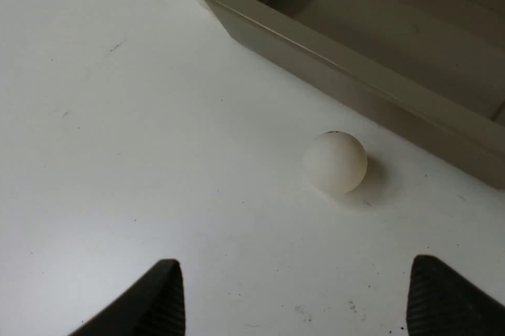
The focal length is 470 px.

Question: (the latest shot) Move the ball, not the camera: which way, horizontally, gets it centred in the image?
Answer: left

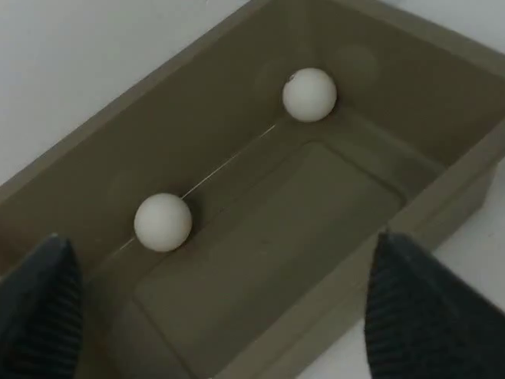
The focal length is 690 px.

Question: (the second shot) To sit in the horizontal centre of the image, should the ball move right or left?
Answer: right

